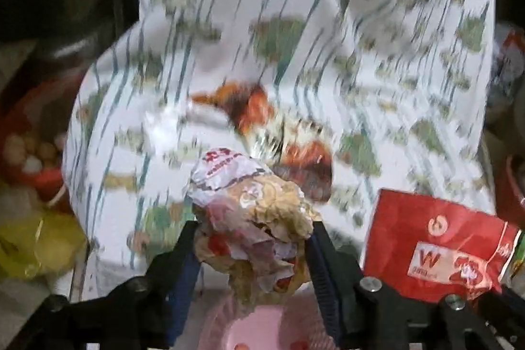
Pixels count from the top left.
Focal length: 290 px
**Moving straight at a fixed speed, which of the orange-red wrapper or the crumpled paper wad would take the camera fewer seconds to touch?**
the crumpled paper wad

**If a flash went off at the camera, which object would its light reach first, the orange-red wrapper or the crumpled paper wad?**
the crumpled paper wad

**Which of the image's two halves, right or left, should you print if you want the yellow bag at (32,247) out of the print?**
right

